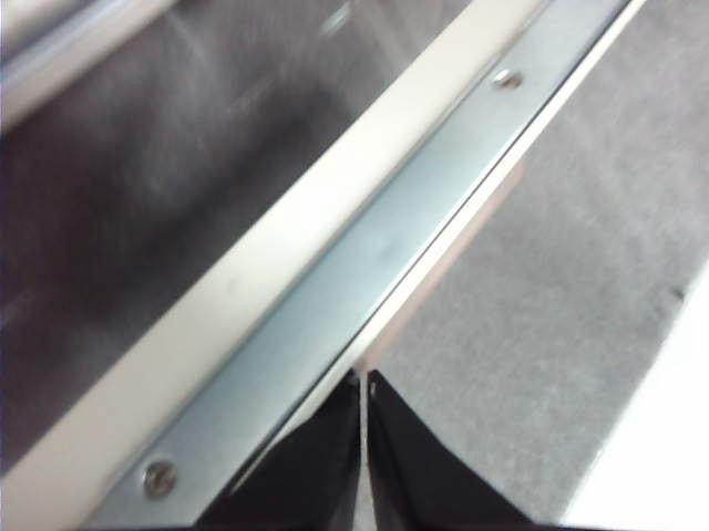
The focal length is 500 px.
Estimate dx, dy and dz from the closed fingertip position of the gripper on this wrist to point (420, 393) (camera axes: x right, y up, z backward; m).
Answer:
(0.026, -0.030, -0.112)

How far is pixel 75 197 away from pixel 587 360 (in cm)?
25.4

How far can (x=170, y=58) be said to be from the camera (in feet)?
0.762

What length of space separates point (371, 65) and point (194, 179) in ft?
0.352

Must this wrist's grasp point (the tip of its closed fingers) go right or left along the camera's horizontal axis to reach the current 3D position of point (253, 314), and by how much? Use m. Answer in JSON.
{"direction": "left", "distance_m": 0.025}

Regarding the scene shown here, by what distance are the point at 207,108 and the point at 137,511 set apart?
0.606 ft

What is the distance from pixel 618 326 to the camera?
0.271m

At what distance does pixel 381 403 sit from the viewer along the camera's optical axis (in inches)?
3.94

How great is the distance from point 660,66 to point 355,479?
0.325 m

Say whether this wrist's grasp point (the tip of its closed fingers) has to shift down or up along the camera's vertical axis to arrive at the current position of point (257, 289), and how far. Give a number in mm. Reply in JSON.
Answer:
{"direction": "up", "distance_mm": 25}

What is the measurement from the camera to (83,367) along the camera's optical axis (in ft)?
0.663

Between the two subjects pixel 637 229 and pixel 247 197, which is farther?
pixel 637 229

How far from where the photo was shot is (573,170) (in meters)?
0.280

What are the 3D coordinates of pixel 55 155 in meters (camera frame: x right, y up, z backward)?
(-0.130, 0.047, -0.213)

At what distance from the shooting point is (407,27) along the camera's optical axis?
26.8 centimetres

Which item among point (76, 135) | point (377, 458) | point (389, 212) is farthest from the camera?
point (76, 135)

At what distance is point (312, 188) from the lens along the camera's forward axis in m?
0.119

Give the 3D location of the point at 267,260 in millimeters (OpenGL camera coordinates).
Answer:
(-21, 1, -113)

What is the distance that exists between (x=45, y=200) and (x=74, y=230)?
1.7cm

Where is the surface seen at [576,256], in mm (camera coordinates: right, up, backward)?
(114, 5, -271)

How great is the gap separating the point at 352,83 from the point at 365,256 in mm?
168

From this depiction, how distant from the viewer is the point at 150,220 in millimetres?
218

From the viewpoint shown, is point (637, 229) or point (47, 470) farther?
point (637, 229)

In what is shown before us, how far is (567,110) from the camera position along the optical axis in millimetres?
286

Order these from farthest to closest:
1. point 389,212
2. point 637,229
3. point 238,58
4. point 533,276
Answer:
point 637,229, point 533,276, point 238,58, point 389,212

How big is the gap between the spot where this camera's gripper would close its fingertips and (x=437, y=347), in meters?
0.124

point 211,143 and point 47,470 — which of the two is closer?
point 47,470
